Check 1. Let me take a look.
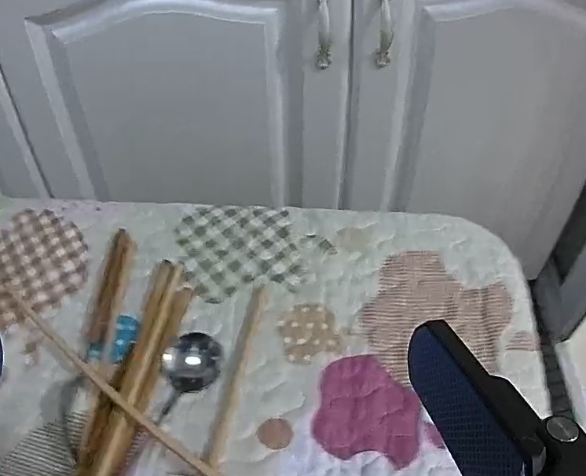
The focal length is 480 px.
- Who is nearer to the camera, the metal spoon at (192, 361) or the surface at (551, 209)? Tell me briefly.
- Looks like the metal spoon at (192, 361).
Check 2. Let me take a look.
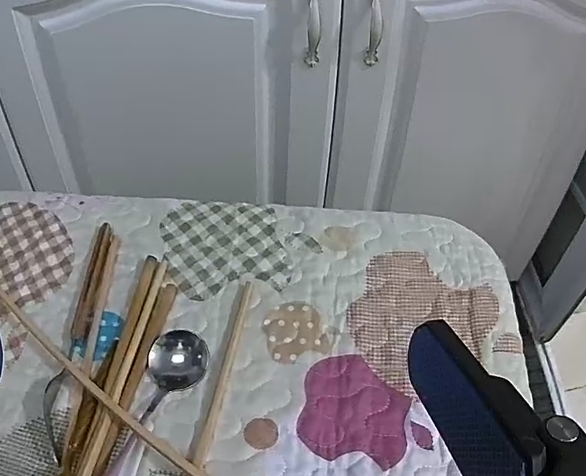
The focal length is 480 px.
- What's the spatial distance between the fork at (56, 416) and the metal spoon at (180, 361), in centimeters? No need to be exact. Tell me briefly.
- Straight line: 9 centimeters.
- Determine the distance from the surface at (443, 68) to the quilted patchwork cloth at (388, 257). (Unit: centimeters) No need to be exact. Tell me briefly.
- Roughly 31 centimeters in a straight line.
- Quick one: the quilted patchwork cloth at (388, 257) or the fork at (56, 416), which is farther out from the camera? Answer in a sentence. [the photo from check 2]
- The quilted patchwork cloth is further.
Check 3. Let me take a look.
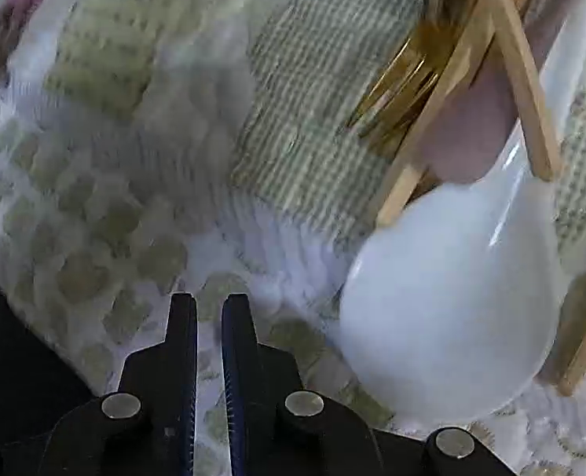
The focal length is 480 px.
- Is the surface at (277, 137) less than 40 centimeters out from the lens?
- yes
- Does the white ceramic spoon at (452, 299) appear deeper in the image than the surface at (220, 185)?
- no
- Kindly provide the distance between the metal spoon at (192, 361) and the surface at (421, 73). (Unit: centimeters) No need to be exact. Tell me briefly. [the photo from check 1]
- About 44 centimeters, straight-line.
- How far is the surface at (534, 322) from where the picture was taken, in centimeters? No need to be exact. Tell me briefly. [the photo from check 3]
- Maybe 11 centimeters.
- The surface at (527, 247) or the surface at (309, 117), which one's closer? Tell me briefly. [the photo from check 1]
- Closer: the surface at (309, 117)
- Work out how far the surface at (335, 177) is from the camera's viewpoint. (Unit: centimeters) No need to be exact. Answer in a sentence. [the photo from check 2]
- Its depth is about 69 centimeters.
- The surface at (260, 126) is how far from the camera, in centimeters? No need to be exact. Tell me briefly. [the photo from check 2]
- Close to 61 centimeters.
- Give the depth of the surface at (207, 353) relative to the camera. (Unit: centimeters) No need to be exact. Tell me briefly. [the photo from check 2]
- Looks like 31 centimeters.
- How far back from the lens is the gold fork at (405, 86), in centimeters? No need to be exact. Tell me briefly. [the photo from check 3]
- Roughly 13 centimeters from the viewpoint.
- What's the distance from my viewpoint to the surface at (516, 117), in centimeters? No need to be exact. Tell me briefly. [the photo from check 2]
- 63 centimeters.
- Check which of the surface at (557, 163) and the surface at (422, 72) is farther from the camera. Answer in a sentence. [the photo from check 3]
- The surface at (422, 72) is the more distant one.
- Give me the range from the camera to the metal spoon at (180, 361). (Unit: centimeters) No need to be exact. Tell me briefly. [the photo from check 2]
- Around 30 centimeters.
